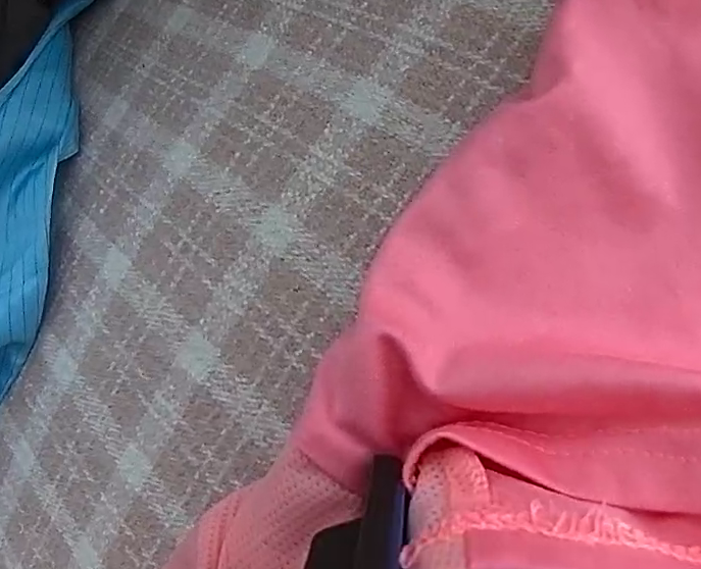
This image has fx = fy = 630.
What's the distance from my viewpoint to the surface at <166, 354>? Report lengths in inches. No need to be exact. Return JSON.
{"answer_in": 7}
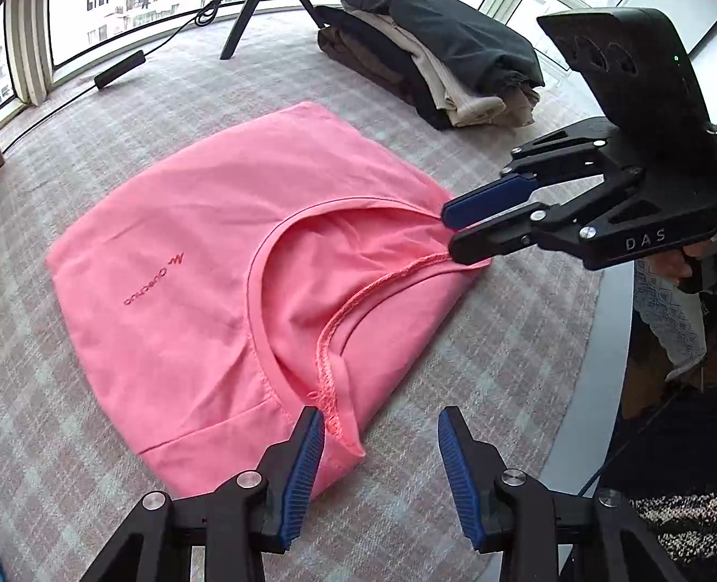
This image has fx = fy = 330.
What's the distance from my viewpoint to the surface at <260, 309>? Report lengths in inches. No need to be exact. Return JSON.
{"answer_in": 7}
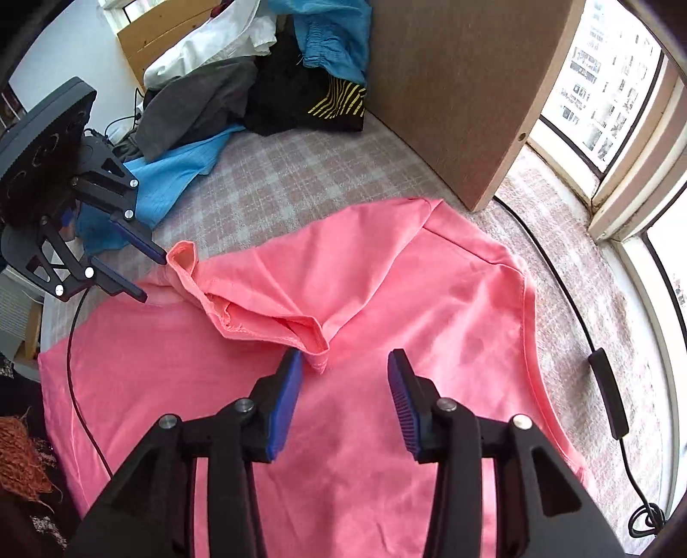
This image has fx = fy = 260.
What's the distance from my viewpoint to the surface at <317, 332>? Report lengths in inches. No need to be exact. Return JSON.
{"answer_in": 7}
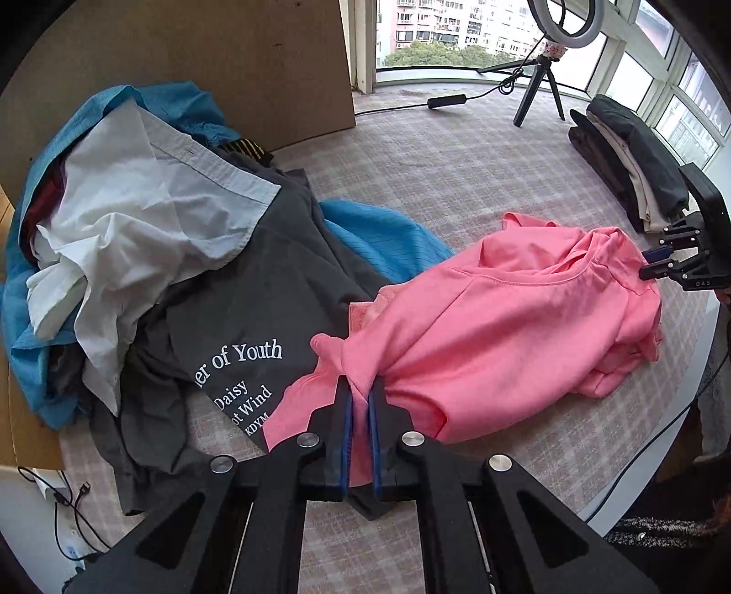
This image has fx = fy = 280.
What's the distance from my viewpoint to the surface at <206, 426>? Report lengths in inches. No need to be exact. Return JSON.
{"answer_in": 9}
